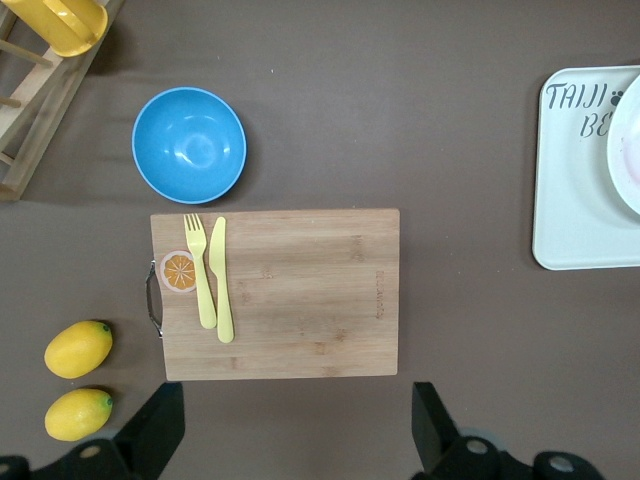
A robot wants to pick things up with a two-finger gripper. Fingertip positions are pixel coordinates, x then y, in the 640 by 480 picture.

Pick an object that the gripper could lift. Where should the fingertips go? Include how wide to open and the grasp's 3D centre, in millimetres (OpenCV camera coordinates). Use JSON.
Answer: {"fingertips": [[63, 322], [104, 370]], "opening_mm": 86, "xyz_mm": [-329, 141, 529]}

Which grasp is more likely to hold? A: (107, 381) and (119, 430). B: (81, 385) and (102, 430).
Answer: B

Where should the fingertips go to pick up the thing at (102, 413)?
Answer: [[77, 382], [91, 436]]

